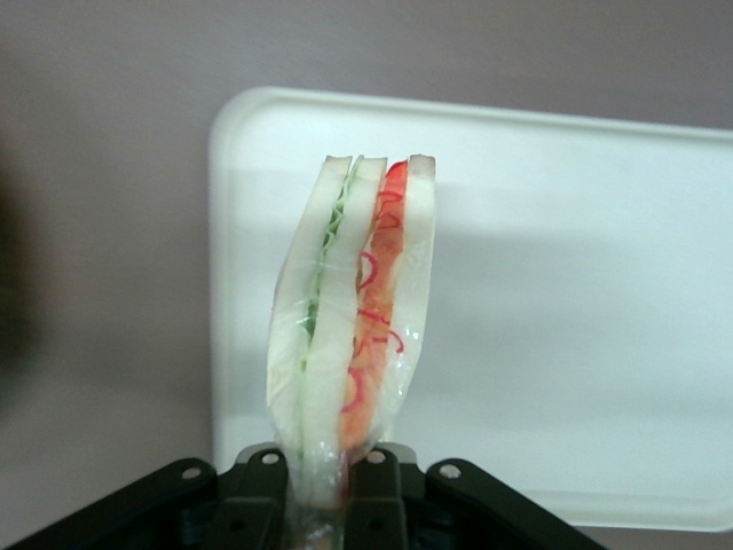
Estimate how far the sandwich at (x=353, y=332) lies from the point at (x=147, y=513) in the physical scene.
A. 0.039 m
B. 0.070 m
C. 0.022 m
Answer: B
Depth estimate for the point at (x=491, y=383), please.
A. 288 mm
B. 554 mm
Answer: A
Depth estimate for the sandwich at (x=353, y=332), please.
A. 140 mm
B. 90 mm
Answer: A
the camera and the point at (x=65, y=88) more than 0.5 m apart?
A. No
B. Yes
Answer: A
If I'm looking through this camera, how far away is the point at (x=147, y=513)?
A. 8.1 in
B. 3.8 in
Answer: B
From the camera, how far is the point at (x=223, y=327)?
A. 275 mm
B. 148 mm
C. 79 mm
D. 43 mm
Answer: A
